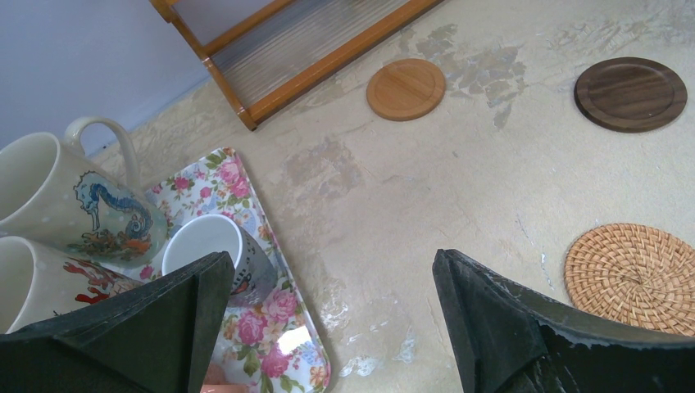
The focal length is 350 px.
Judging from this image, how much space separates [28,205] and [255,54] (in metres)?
0.34

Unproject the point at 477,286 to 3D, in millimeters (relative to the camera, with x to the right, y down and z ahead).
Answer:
(37, 26, 106)

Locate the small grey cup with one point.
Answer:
(209, 246)

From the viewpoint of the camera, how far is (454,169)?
0.35 m

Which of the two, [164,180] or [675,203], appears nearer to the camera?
[675,203]

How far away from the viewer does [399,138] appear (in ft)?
1.25

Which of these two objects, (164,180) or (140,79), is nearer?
(164,180)

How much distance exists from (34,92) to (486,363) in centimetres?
58.8

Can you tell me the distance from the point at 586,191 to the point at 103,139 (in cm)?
62.3

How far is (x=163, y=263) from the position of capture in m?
0.27

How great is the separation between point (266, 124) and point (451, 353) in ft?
1.08

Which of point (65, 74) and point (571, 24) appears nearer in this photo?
point (571, 24)

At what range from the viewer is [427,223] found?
0.33 metres

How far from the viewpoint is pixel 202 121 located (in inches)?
18.63

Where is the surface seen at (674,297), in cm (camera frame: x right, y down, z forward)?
(23.4, 7.1, 25.4)

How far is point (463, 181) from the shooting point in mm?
341

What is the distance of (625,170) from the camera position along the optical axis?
1.009 feet

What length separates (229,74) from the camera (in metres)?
0.50
